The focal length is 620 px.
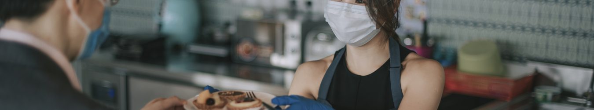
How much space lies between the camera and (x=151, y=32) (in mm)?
4570

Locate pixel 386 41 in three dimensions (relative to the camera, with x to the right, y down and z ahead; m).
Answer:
(0.27, -0.04, 1.85)

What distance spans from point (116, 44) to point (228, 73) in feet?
3.31

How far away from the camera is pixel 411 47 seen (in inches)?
129

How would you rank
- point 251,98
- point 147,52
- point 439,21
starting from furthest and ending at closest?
point 147,52
point 439,21
point 251,98

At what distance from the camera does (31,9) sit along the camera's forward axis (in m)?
1.09

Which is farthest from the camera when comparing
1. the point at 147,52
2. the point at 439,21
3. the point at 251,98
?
the point at 147,52

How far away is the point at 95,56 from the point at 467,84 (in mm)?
2501

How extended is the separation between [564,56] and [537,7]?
0.91 ft

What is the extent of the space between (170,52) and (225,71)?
72 centimetres

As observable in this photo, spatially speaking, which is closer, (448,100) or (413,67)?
(413,67)

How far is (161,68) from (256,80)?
68cm

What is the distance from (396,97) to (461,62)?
1428 mm

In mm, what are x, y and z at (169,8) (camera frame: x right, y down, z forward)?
(-845, -311, 4145)

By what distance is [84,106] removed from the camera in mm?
1071

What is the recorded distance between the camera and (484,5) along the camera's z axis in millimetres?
3254

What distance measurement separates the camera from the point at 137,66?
392cm

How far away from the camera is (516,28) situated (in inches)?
126

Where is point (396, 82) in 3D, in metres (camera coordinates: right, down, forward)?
(0.28, 0.08, 1.77)

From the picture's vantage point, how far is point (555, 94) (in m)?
2.90

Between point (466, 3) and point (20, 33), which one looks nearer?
point (20, 33)

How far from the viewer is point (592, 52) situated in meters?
3.02
